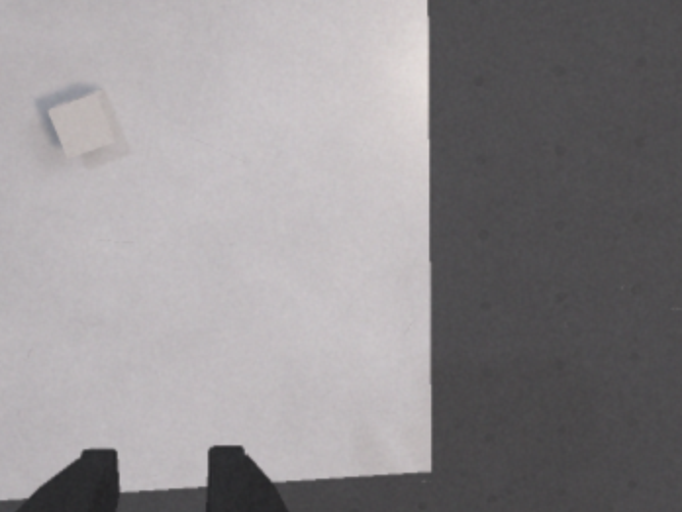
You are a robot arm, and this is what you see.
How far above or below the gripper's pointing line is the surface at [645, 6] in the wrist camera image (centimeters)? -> 5.0 up
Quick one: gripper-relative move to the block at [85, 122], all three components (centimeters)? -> 5.5 to the left, then 0.0 up, then 26.6 forward
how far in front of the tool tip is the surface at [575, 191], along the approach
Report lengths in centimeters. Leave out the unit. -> 29.0
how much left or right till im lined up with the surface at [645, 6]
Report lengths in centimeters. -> 20.5 to the right
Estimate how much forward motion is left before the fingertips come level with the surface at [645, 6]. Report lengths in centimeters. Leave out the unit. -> 29.2
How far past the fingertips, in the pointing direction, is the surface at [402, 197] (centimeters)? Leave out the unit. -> 28.8
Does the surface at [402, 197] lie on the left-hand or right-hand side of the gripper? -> right
